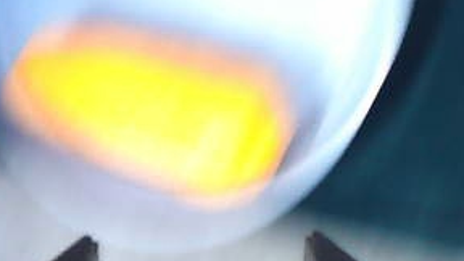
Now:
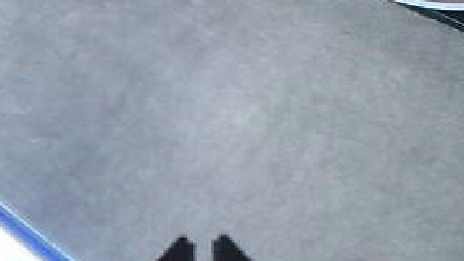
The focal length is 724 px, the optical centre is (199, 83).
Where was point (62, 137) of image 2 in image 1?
out of view
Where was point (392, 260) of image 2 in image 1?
out of view
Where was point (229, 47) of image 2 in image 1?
out of view
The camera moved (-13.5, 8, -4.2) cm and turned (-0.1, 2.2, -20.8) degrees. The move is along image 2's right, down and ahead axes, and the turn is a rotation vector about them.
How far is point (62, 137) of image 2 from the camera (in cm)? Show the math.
In image 1: out of view, so can't triangulate
Depth ≈ 41.3 cm
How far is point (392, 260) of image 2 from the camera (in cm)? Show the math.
In image 1: out of view, so can't triangulate
Depth ≈ 32.6 cm
